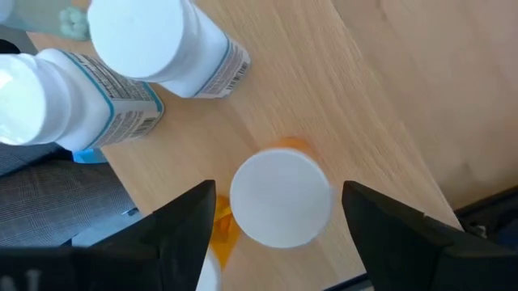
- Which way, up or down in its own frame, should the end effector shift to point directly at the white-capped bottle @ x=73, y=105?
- Up.
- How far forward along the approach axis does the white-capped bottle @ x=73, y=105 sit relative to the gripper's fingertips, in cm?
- ~2.2 centimetres.
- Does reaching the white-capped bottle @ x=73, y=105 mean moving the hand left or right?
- Left.
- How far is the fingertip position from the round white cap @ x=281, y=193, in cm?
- ~0.4 centimetres.
